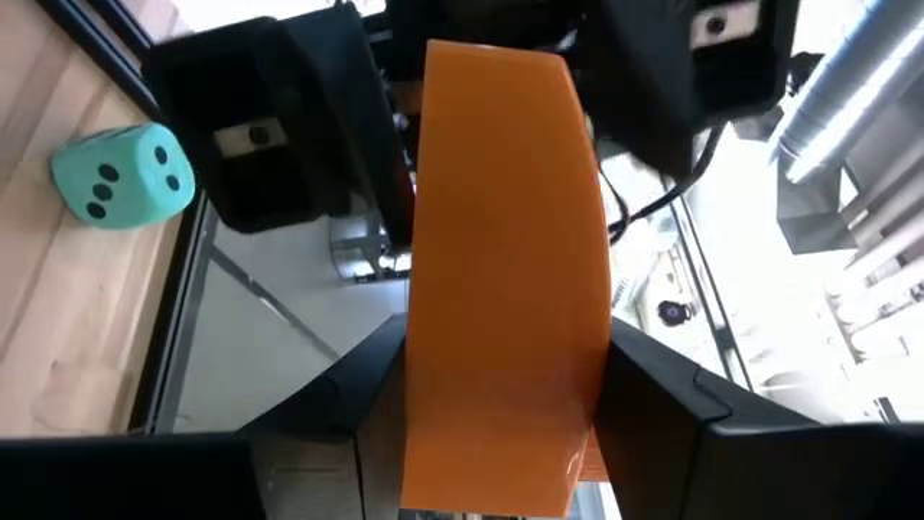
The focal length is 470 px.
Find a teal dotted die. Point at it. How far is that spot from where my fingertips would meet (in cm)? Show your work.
Where the fingertips would meet: pixel (505, 338), depth ≈ 10.9 cm
Teal dotted die: pixel (123, 175), depth ≈ 40.7 cm
Ahead = object depth - fingertip depth = 40.7 - 10.9 = 29.8 cm
Right of the fingertips ≈ -30.4 cm
Down from the fingertips ≈ -9.0 cm
Straight-line distance = sqrt(ahead^2 + right^2 + down^2) = sqrt(29.8^2 + (-30.4)^2 + (-9.0)^2) = 43.5 cm
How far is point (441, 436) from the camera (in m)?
0.088
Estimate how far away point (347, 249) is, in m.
3.746
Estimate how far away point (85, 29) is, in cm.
44.6
